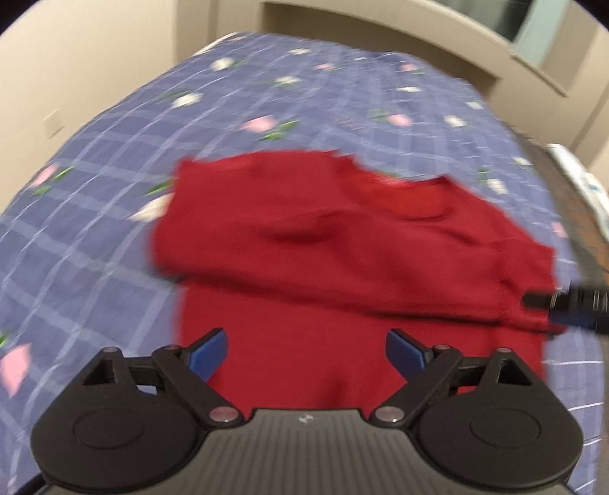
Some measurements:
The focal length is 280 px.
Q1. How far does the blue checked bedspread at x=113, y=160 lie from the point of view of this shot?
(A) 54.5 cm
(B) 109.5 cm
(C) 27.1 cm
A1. (C) 27.1 cm

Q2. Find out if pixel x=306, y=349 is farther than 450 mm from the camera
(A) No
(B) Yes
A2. (A) No

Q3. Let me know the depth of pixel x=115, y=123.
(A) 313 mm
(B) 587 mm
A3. (A) 313 mm

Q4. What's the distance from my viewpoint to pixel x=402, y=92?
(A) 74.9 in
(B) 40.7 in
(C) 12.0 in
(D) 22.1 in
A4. (D) 22.1 in

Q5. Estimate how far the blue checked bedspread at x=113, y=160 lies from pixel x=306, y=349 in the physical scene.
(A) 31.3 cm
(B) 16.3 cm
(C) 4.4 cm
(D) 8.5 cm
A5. (A) 31.3 cm

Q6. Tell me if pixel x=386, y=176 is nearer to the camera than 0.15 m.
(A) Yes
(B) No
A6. (B) No

